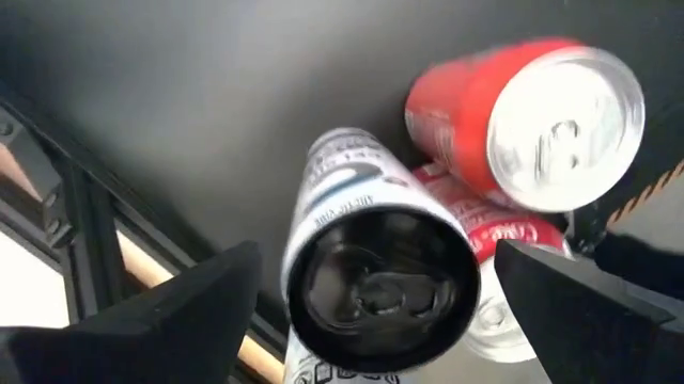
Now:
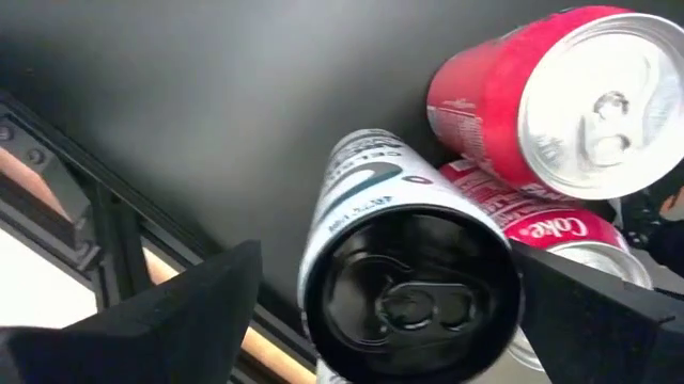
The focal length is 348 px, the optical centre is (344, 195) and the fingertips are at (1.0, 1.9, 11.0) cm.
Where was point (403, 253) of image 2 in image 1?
[379, 246]
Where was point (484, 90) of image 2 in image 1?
[458, 103]
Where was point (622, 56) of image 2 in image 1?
[577, 84]
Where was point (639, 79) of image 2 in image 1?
[589, 107]
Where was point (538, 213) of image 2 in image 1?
[497, 219]
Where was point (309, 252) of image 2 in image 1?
[293, 242]
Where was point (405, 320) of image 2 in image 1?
[377, 306]
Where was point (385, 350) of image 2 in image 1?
[357, 332]
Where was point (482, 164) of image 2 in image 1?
[452, 171]
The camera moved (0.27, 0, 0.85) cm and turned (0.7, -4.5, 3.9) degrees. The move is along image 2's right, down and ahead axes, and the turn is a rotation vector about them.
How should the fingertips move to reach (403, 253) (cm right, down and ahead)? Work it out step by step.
Same point in image 1: (379, 246)
Lens distortion: small
Without the rotation = (379, 246) rotated by (-0.7, 4.5, -3.9) degrees = (411, 247)
Parallax in x = 411 - 403 = 8 px, too small to triangulate
Depth by eye: about 8.8 cm
Right of the camera = (x - centre x) * depth / focal length = (403 - 344) * 8.8 / 348 = 1.5 cm
Down from the camera = (y - centre y) * depth / focal length = (253 - 195) * 8.8 / 348 = 1.5 cm
Offset = (right, down, depth) - fingertips = (1.5, 1.5, 8.8) - (1.0, 1.9, 11.0) = (0.5, -0.4, -2.2) cm
Is that point where the fingertips would close? maybe
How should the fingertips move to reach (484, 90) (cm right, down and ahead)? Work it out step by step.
Same point in image 1: (458, 103)
Lens distortion: small
Without the rotation = (458, 103) rotated by (-0.7, 4.5, -3.9) degrees = (482, 96)
Parallax in y = 96 - 90 = 6 px, too small to triangulate
Depth by eye: about 12.4 cm
Right of the camera = (x - centre x) * depth / focal length = (484 - 344) * 12.4 / 348 = 5.0 cm
Down from the camera = (y - centre y) * depth / focal length = (90 - 195) * 12.4 / 348 = -3.7 cm
Offset = (right, down, depth) - fingertips = (5.0, -3.7, 12.4) - (1.0, 1.9, 11.0) = (4.0, -5.6, 1.4) cm
Is that point where the fingertips would close? no
